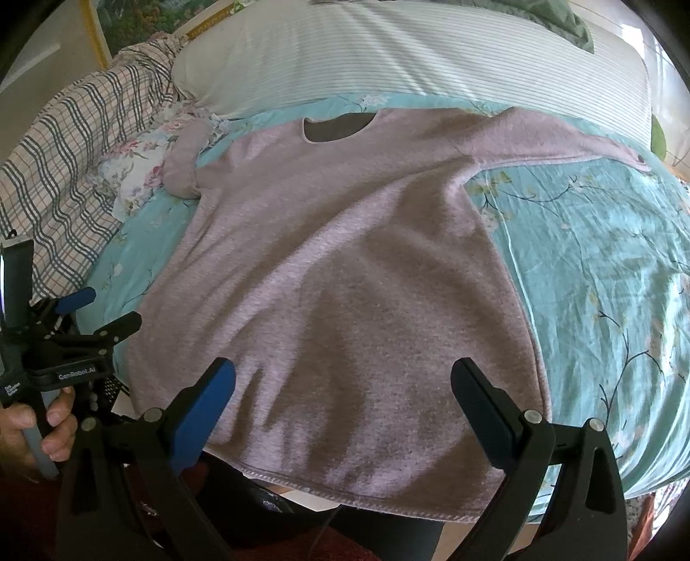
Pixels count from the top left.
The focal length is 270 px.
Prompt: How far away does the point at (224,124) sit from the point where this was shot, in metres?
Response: 0.582

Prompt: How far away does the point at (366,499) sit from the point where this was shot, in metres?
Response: 0.118

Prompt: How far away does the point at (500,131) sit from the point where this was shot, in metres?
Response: 0.269

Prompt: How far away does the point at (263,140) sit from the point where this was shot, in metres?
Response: 0.391

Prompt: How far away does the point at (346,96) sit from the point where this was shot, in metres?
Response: 0.463

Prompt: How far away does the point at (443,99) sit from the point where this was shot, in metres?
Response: 0.387

